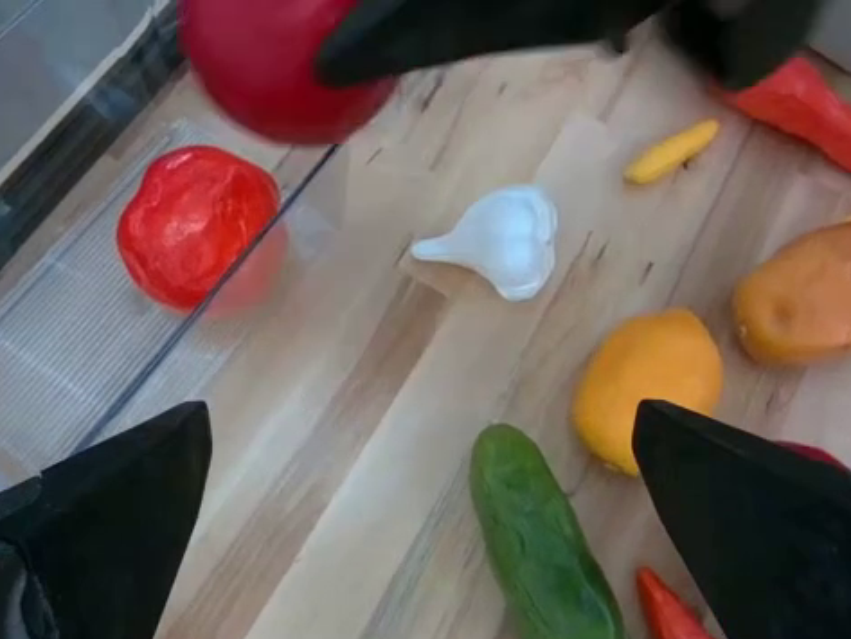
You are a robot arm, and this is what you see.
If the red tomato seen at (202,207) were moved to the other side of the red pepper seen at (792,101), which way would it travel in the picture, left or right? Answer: right
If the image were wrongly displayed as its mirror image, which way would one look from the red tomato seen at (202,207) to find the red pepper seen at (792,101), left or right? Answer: left
